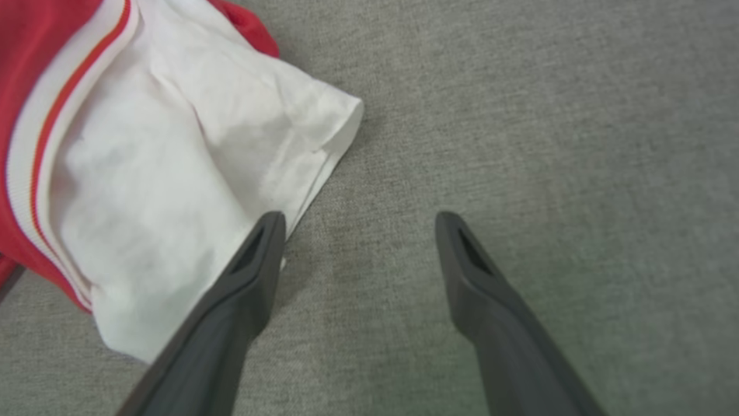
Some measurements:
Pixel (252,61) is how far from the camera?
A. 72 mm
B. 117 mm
B

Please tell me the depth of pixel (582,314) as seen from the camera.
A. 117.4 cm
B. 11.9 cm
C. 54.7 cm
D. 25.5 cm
B

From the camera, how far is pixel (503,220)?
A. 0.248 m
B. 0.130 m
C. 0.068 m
B

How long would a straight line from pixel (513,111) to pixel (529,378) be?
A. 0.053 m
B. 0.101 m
B

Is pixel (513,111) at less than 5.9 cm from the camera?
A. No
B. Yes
A

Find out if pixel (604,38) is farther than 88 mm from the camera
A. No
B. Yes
B

